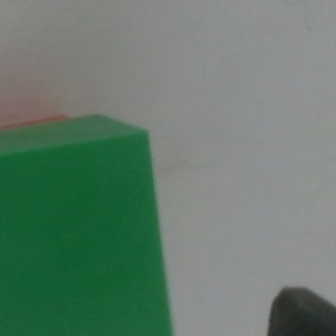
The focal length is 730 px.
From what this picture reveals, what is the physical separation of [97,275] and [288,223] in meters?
0.129

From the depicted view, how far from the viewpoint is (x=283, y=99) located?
268 mm

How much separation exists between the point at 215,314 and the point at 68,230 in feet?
0.427

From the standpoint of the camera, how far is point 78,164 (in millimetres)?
152

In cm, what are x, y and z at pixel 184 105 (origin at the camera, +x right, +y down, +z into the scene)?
(0.6, -2.2, 25.8)

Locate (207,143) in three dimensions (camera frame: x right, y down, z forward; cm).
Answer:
(1.4, -0.9, 26.2)

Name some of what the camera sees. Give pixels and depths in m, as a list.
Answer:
- green cube [49, 249]: 0.151 m

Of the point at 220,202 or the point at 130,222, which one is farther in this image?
the point at 220,202

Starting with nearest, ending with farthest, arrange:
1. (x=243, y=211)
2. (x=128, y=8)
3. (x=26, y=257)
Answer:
1. (x=26, y=257)
2. (x=128, y=8)
3. (x=243, y=211)

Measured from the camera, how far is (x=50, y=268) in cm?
15.2

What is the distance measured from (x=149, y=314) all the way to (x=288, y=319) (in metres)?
0.063

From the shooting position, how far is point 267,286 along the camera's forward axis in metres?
0.275

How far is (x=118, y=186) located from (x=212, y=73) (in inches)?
4.26

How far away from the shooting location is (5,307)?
0.495 ft

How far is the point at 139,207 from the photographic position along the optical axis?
0.545ft

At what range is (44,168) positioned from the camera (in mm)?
148

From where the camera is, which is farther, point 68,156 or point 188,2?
point 188,2

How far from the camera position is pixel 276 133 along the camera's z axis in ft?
0.881
